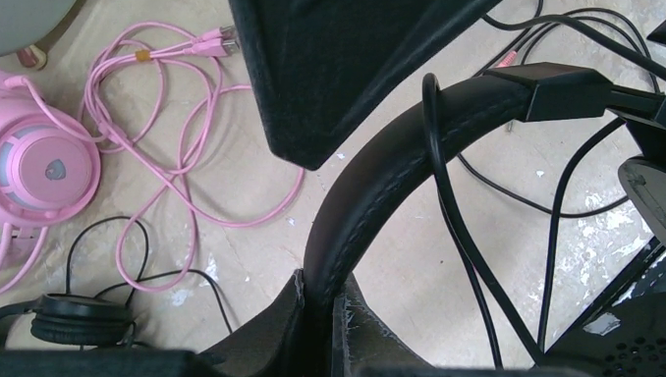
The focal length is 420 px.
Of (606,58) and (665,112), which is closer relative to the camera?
(665,112)

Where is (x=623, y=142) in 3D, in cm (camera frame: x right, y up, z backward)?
(23.4, 3.7, -32.9)

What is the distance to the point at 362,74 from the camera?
83mm

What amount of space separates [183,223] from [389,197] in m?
0.321

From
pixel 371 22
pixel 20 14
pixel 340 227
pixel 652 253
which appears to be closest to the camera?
pixel 371 22

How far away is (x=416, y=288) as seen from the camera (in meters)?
0.345

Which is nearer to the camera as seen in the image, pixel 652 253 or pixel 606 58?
pixel 652 253

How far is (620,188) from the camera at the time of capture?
325mm

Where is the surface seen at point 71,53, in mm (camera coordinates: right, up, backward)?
(-256, 132, -428)

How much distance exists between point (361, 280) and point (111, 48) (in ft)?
1.052

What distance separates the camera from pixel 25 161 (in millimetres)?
329

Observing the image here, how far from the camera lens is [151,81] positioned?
410 mm

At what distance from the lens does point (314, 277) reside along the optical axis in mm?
114

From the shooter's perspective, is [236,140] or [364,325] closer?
[364,325]

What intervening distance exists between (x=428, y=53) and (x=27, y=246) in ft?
1.335

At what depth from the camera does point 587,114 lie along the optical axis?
0.371 ft

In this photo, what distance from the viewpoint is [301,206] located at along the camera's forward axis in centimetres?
37.0

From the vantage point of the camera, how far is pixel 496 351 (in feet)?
1.033

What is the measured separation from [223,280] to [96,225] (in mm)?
130

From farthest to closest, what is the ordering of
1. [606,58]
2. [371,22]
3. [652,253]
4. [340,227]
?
1. [606,58]
2. [652,253]
3. [340,227]
4. [371,22]

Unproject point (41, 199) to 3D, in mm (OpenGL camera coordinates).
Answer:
(-231, -9, -342)

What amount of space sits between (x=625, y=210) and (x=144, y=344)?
0.425 meters

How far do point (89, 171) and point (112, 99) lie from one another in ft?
0.259
